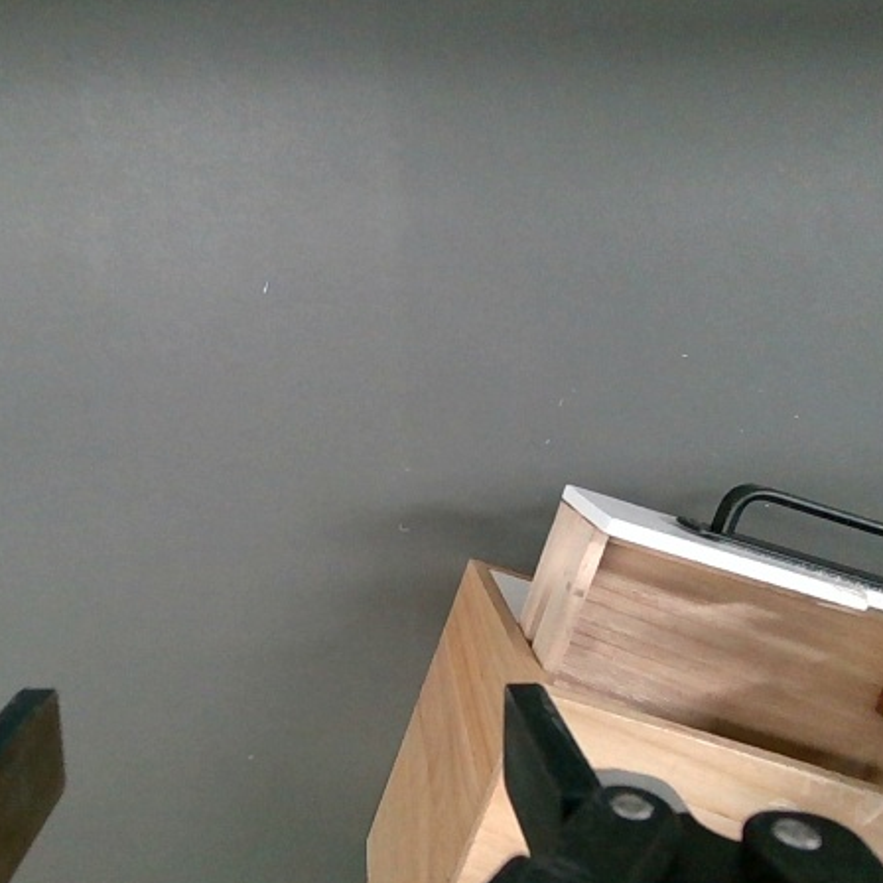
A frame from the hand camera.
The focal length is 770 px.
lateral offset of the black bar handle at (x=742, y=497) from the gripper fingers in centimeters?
23.0 cm right
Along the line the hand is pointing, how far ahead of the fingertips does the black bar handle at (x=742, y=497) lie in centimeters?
24.8 cm
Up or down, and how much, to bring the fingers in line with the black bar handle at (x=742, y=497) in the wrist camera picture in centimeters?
1.4 cm up
